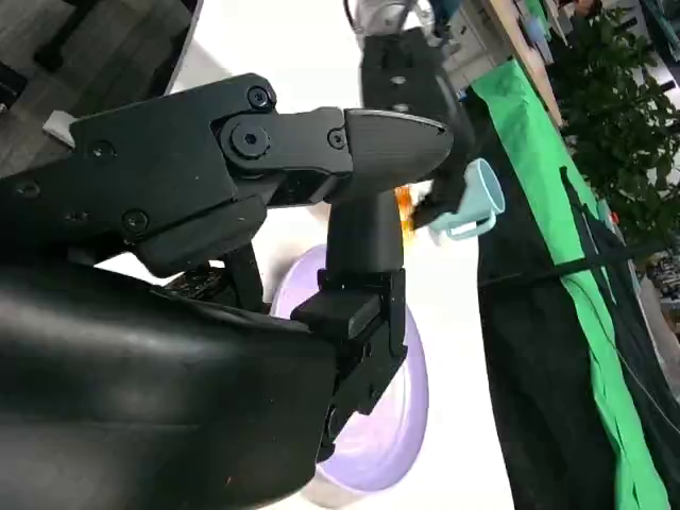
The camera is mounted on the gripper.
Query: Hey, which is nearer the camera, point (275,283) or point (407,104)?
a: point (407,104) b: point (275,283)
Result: a
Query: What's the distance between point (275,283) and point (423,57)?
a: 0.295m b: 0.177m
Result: b
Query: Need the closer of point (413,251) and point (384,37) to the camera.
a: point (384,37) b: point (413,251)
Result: a
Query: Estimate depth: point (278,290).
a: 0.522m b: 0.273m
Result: b
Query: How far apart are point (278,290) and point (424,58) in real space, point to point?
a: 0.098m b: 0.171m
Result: b
